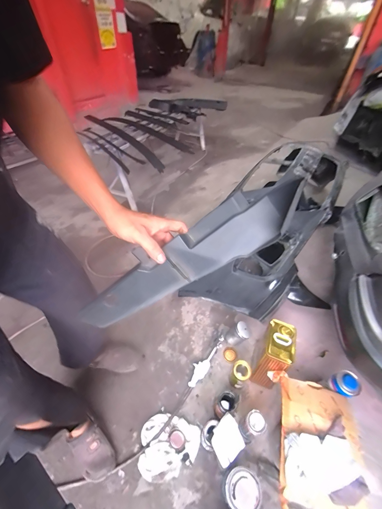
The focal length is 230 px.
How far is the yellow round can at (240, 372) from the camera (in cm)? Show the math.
Opposite edges: (239, 359), (239, 388)
Physical span ≈ 11.9 cm
Apparent span = 388 - 359 = 29 px
Distance = focal length * physical span / apparent span = 230 * 11.9 / 29 = 94.4 cm
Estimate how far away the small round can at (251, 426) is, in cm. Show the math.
Opposite edges: (241, 433), (263, 417)
Physical span ≈ 10.1 cm
Apparent span = sqrt((263 - 241)^2 + (433 - 417)^2) = 27 px
Distance = focal length * physical span / apparent span = 230 * 10.1 / 27 = 86.0 cm
